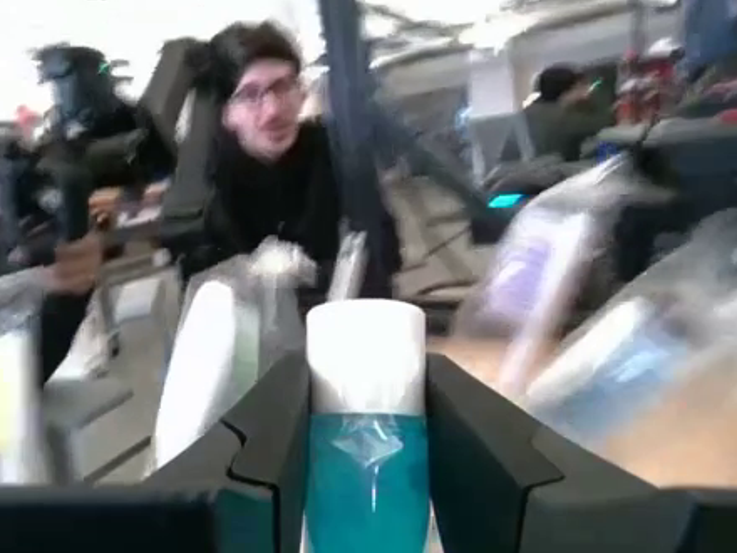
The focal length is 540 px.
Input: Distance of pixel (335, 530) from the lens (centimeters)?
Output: About 8.8 cm.
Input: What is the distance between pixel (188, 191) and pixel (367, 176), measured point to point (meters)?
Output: About 0.245 m.
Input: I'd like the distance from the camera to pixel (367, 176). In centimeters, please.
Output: About 53.4 cm.
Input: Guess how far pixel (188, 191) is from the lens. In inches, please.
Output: About 25.4 in.
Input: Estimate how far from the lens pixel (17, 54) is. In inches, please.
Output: About 135.8 in.
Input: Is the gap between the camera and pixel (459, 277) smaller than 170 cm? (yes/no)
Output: Yes.
